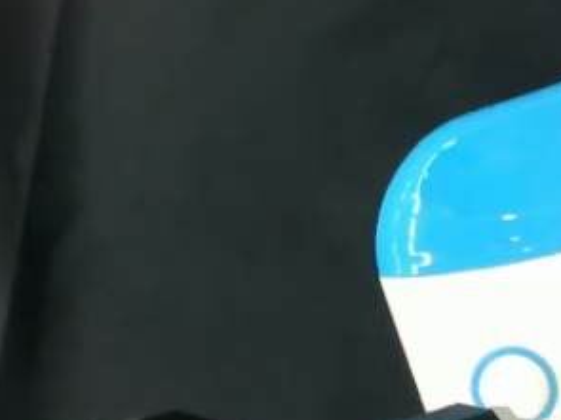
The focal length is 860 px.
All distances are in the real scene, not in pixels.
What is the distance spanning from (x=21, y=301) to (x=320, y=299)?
0.104m

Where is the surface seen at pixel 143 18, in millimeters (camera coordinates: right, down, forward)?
(-48, -68, 304)

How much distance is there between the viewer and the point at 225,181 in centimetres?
30.4

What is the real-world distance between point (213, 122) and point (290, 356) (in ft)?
0.284

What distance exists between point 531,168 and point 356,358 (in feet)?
0.295

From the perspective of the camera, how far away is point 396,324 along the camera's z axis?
288 mm

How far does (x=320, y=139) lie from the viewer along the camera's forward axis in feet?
0.991

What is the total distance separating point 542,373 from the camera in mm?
268

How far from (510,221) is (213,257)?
4.06 inches

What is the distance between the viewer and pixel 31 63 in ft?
1.004

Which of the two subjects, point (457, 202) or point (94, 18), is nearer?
point (457, 202)

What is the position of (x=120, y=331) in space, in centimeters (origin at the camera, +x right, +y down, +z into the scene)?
(-5.6, 4.2, 30.7)

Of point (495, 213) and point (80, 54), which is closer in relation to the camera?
point (495, 213)

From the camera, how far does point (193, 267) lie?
1.001 ft

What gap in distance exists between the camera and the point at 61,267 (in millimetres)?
307

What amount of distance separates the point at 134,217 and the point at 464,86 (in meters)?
0.126

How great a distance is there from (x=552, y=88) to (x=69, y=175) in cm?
16.9

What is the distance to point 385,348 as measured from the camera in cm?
30.2

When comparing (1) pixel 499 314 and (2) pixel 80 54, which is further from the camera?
(2) pixel 80 54

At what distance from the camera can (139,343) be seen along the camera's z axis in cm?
30.7

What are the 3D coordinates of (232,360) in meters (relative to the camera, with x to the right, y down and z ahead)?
(-0.016, 0.052, 0.305)
